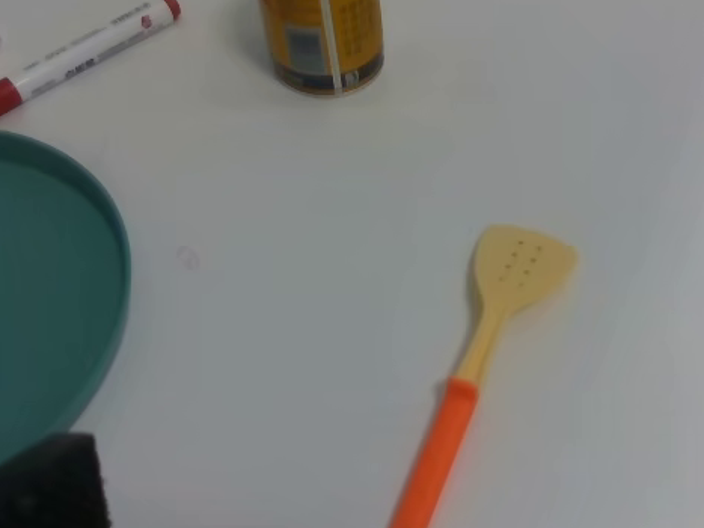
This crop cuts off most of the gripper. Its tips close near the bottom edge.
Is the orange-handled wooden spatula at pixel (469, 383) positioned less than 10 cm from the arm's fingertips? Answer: No.
